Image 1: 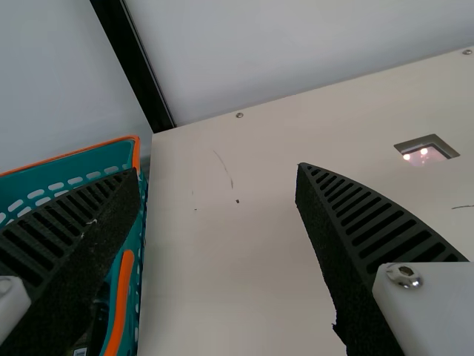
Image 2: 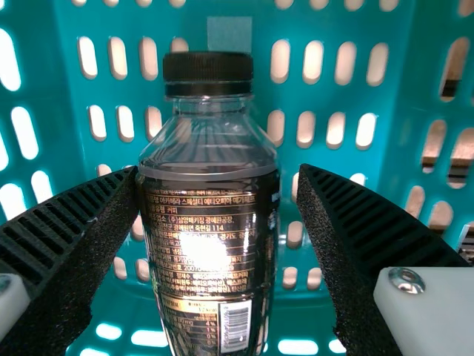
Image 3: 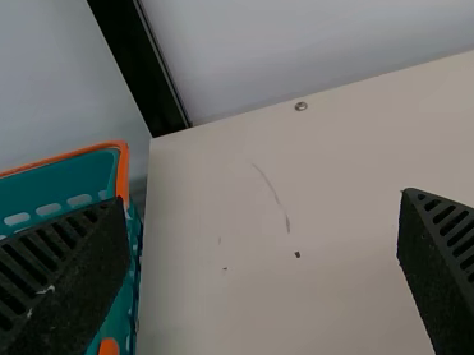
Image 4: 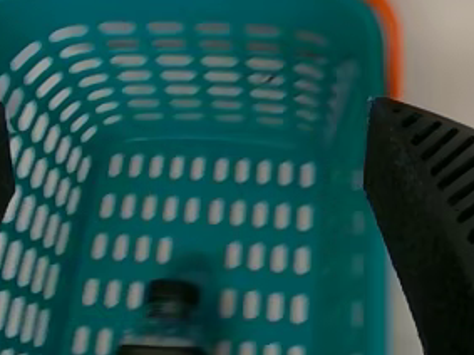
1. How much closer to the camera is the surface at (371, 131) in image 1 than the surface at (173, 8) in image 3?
9.7 centimetres
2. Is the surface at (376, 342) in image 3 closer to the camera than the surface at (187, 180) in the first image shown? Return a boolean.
true
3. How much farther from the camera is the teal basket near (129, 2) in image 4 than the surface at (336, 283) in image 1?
34.0 centimetres
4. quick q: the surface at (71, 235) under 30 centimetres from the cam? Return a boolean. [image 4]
false
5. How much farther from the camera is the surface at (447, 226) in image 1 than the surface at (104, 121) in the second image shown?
13.3 centimetres
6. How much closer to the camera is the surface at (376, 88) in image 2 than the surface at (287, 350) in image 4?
32.9 centimetres
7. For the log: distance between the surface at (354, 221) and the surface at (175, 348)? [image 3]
16.7 centimetres
